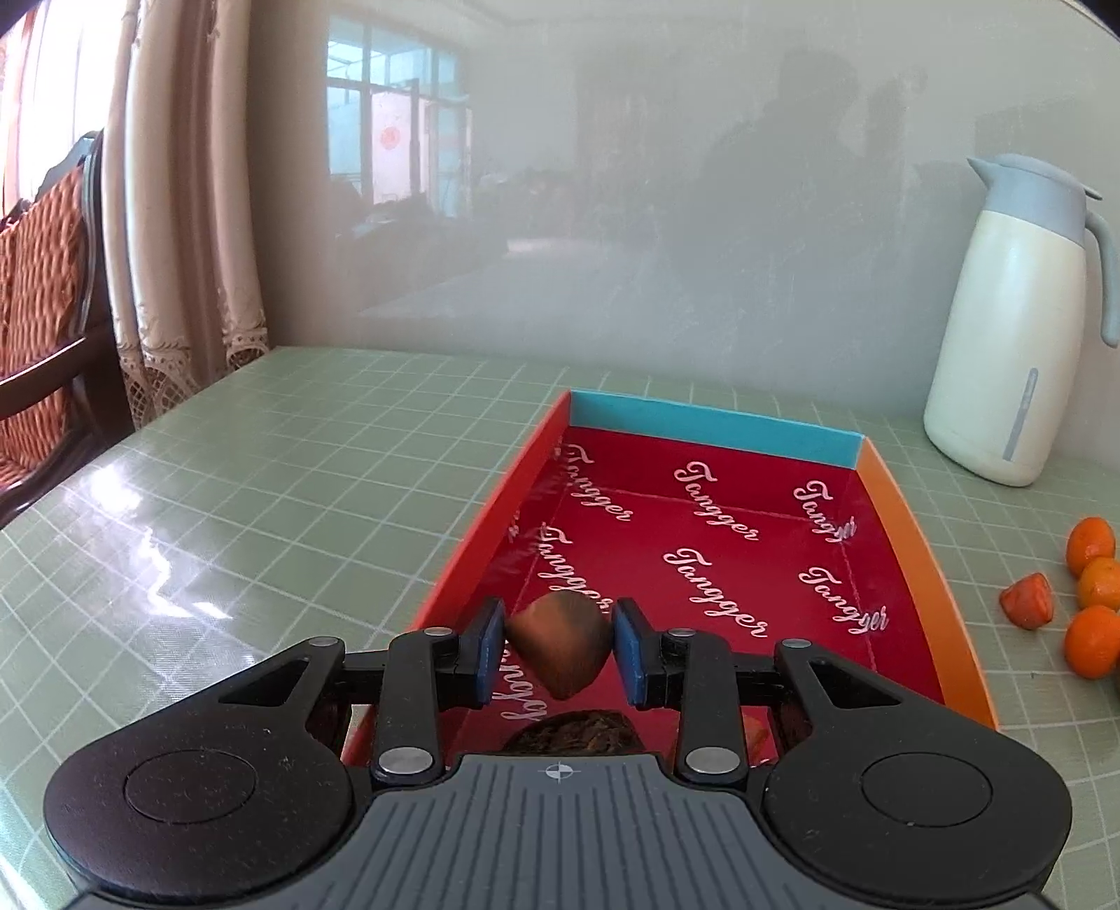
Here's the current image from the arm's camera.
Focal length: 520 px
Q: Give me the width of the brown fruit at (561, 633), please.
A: 0.02 metres
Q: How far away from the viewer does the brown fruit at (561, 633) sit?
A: 0.12 metres
